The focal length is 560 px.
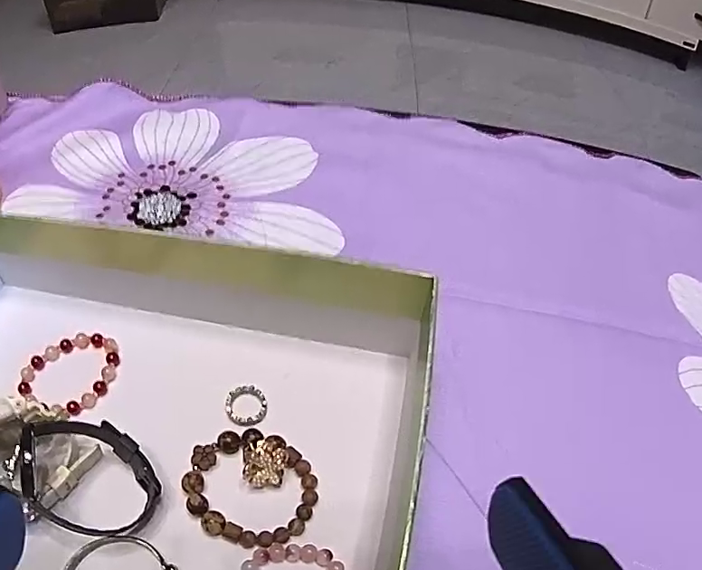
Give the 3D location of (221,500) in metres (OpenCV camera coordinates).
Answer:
(-0.062, 0.106, 0.255)

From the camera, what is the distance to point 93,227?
0.266m

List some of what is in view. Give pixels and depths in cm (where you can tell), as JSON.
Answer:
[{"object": "brown bead bracelet", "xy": [264, 461]}, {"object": "small ring", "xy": [237, 406]}, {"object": "green box", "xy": [176, 260], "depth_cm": 27.7}, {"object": "red-and-pink bead bracelet", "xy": [68, 344]}, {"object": "black watch", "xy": [141, 473], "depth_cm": 24.6}]

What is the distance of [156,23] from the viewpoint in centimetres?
150.2

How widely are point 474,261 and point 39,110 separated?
409 millimetres

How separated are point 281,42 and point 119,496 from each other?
1.422 m

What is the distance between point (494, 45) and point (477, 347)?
147.4 centimetres

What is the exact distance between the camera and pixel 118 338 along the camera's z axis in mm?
307

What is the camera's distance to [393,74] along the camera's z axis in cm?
136.7

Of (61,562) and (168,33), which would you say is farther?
(168,33)

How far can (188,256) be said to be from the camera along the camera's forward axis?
275 mm

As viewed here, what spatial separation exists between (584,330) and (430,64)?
4.086ft

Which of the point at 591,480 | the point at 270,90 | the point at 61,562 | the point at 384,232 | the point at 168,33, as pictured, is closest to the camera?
the point at 61,562

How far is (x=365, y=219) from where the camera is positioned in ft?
1.278

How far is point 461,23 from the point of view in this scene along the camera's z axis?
161.0 centimetres

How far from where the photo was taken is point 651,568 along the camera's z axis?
0.249 meters

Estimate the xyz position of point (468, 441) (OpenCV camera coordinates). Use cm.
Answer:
(6.6, 8.3, 29.1)

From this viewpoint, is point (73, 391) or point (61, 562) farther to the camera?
point (73, 391)
